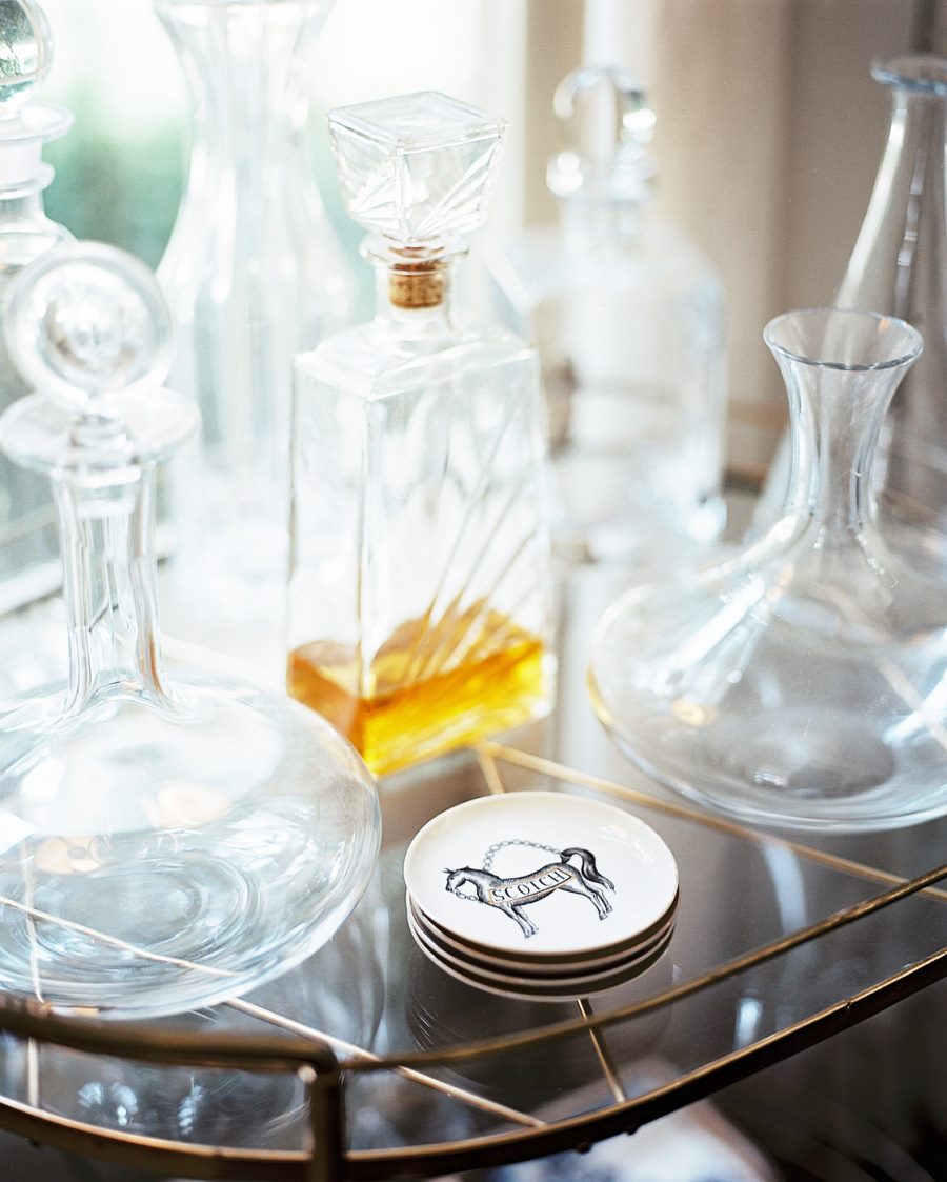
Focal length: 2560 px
<question>For a 1 cm opening, is the decanter neck at <108, 584> narrow enough? Write 1 for yes and 0 for no.</question>
<answer>0</answer>
<question>the depth at the white ceramic coaster at <542, 875>, in cm? Digits only.</question>
<answer>94.1</answer>
<question>From the image, estimate how long the decanter neck at <108, 584> really is. In cm, please. Digits only.</question>
<answer>7.8</answer>
<question>How far should the jaws open to grab the clear glass carafe at <417, 466>, in cm? Digits only.</question>
<answer>9.8</answer>
<question>larger object among the white ceramic coaster at <542, 875> and the clear glass carafe at <417, 466>?</question>
<answer>clear glass carafe</answer>
<question>Would you say the tall glass stopper at <417, 181> is wider than 3.2 cm? Write 1 for yes and 0 for no.</question>
<answer>1</answer>
